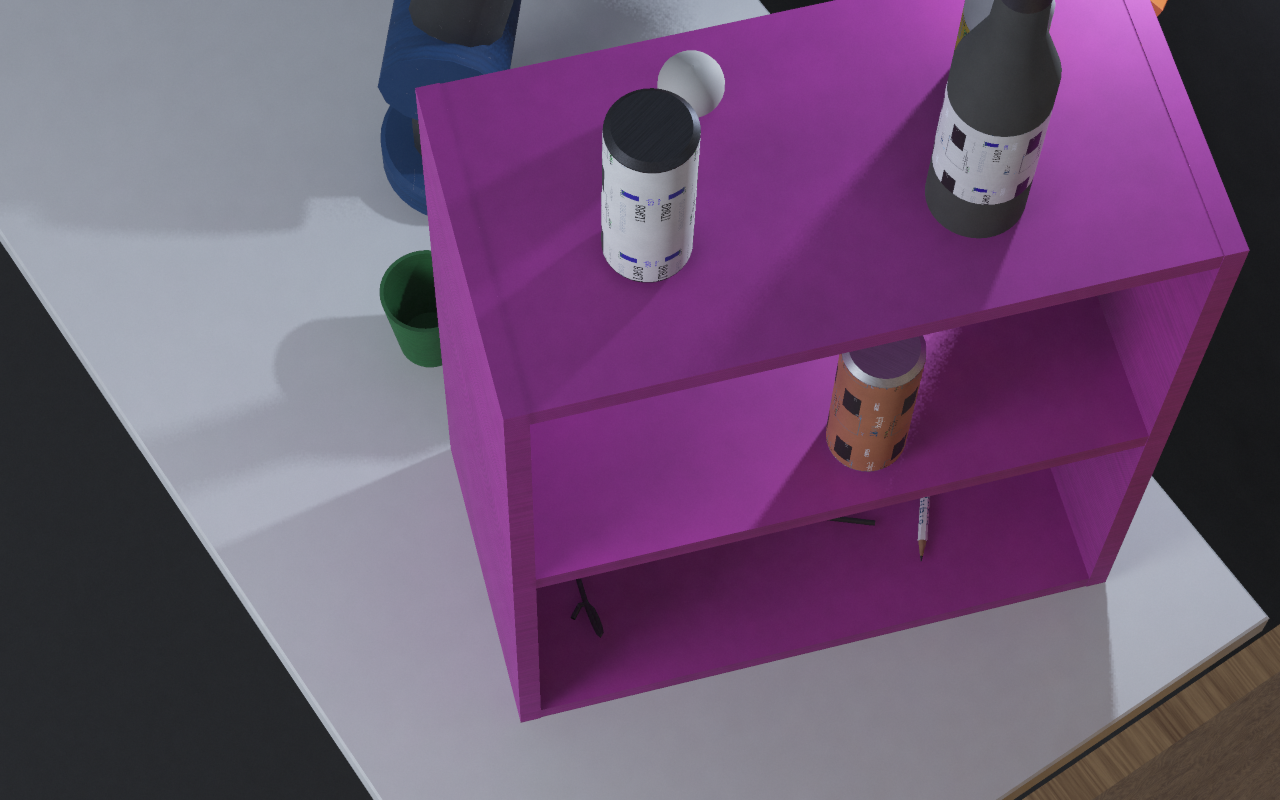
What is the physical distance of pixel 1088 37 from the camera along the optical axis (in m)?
1.750

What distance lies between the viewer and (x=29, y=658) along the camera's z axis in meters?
3.058

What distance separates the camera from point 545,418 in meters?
1.646

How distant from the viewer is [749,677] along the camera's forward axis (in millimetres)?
2114

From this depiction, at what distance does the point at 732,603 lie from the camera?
212.3 centimetres

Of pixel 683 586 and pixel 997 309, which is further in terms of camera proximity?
pixel 683 586

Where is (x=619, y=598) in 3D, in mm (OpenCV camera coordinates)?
(-15, 145, 2123)

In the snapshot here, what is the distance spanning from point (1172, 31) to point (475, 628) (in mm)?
798

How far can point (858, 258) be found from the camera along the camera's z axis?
168.1cm

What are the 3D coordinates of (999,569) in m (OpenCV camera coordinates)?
(0.265, 0.125, 2.138)

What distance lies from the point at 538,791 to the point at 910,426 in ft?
1.306

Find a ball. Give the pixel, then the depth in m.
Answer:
(694,80), 1.687 m

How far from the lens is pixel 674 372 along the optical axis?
1.647 meters

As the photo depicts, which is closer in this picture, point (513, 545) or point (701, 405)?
point (513, 545)

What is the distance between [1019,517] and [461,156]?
2.091 ft

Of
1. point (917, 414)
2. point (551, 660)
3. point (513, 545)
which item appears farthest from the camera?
point (551, 660)

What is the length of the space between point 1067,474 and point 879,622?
17.7cm

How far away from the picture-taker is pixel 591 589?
2125mm
